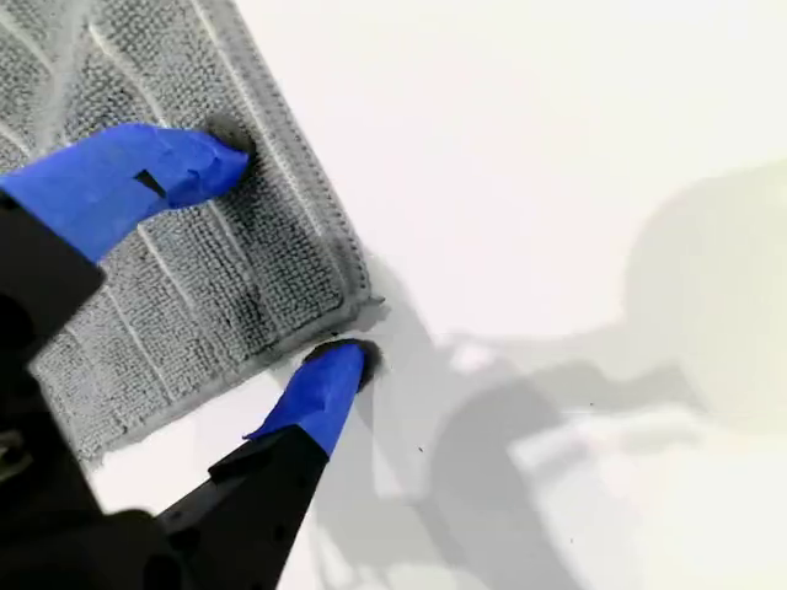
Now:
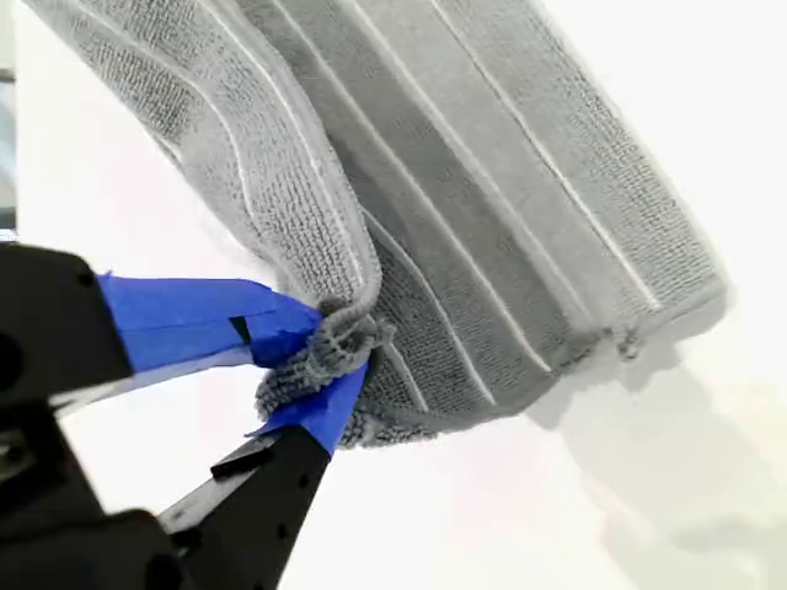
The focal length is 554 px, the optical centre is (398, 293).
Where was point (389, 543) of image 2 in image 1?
out of view
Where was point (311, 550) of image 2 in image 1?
out of view
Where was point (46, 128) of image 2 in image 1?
out of view
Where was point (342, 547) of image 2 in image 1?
out of view
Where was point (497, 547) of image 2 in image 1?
out of view
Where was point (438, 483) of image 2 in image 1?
out of view
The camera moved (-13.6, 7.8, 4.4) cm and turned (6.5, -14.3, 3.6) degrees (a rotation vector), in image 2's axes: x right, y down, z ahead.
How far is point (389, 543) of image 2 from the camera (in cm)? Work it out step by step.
In image 1: out of view, so can't triangulate
Depth ≈ 24.9 cm
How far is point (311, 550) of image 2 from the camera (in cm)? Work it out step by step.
In image 1: out of view, so can't triangulate
Depth ≈ 28.1 cm
